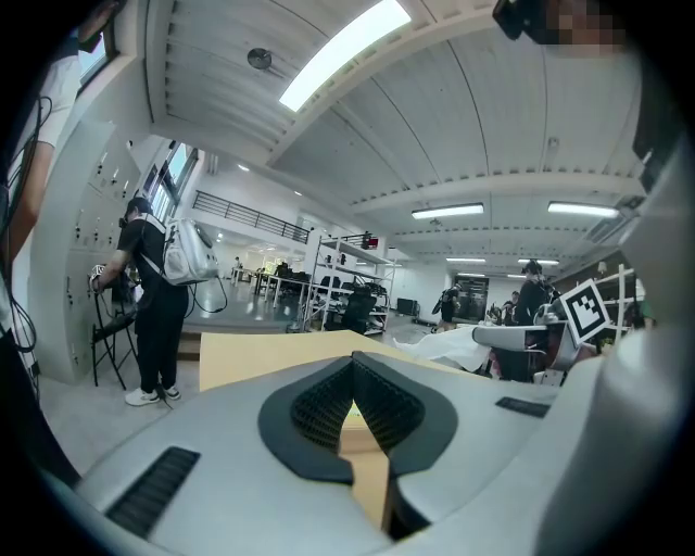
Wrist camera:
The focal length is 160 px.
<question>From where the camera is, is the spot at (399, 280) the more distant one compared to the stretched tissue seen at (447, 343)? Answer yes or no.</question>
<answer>Yes</answer>
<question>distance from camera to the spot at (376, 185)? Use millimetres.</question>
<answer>Roughly 2559 millimetres.</answer>
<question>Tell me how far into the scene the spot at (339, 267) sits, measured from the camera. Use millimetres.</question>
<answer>I'd estimate 2902 millimetres.</answer>
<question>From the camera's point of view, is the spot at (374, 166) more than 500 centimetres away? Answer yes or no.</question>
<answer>No</answer>
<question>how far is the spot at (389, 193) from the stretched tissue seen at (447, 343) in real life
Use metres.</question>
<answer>3.052 metres</answer>
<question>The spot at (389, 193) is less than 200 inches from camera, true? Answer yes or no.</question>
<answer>Yes</answer>
